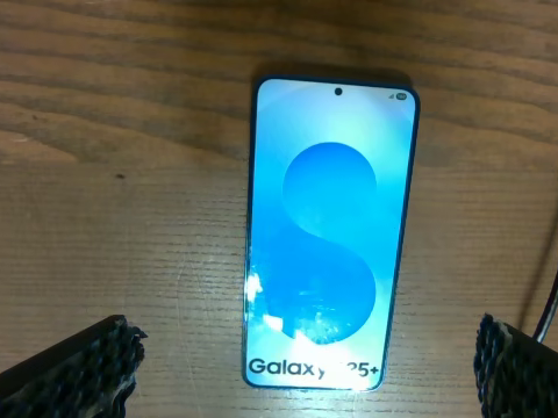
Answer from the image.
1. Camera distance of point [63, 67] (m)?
The camera is 0.174 m from point [63, 67].
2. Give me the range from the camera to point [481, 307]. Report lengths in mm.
Point [481, 307] sits about 195 mm away.
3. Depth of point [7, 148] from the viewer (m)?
Its depth is about 0.182 m.
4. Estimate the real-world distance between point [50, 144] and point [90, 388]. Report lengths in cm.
They're about 13.4 cm apart.
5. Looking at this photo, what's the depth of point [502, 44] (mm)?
The depth is 167 mm.
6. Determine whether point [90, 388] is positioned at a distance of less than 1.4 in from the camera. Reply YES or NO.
NO
